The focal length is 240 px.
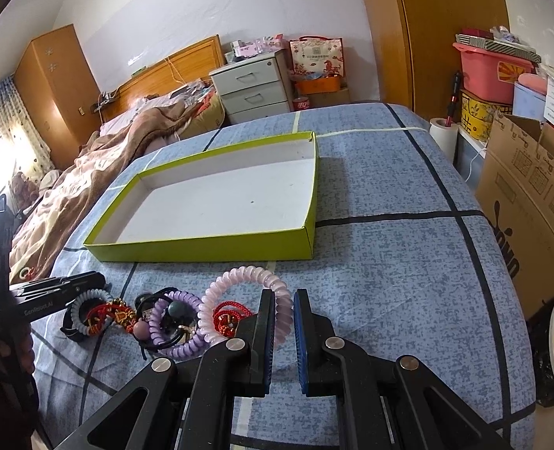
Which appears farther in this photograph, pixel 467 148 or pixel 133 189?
pixel 467 148

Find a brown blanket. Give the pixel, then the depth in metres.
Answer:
(100, 162), 0.948 metres

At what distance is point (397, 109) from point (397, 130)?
0.085 m

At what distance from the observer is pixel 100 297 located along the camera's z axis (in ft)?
0.616

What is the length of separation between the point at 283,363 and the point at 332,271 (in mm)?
69

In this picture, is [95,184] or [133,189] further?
[95,184]

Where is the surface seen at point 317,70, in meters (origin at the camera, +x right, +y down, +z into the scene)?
(0.258, -1.008, 1.313)

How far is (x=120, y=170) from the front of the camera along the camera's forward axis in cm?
71.7

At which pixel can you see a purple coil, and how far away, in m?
[190, 322], 0.153 m

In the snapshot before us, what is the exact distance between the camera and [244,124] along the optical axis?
41.1 cm

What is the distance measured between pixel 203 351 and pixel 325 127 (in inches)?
12.29

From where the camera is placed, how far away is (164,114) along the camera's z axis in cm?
113.7

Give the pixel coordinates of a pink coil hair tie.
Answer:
(244, 283)

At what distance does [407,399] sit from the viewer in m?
0.045

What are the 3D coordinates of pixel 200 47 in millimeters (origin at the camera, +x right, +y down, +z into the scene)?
(-558, -1295, 1332)

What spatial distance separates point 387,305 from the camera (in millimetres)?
130

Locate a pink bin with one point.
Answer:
[487, 73]

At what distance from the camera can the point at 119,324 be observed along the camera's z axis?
0.537 feet

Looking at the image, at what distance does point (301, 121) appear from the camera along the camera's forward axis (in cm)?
35.5

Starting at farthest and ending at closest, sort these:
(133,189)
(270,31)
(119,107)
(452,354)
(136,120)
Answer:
(119,107) > (270,31) > (136,120) > (133,189) > (452,354)

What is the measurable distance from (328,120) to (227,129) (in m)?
0.190
